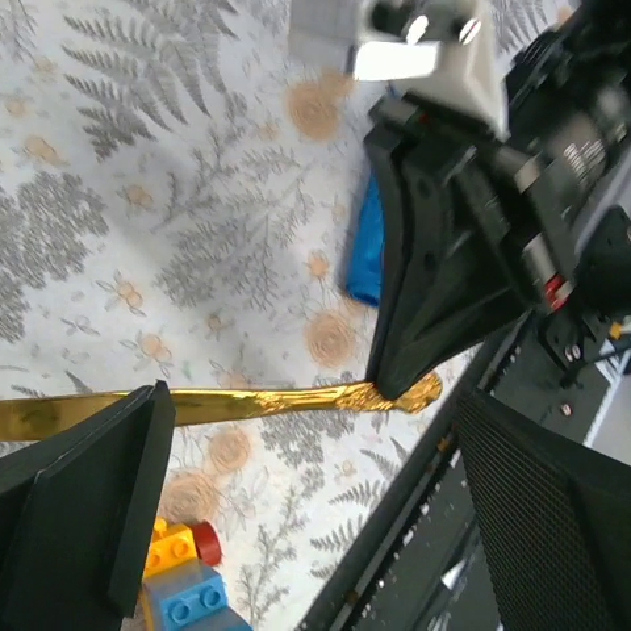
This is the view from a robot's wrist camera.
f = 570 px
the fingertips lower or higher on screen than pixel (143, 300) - lower
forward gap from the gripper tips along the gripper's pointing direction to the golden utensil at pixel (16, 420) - 6.4 cm
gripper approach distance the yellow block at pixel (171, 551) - 2.0 cm
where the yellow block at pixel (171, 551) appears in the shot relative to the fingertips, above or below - below
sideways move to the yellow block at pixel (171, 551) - left by 7.9 cm
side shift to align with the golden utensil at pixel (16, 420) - left by 15.2 cm
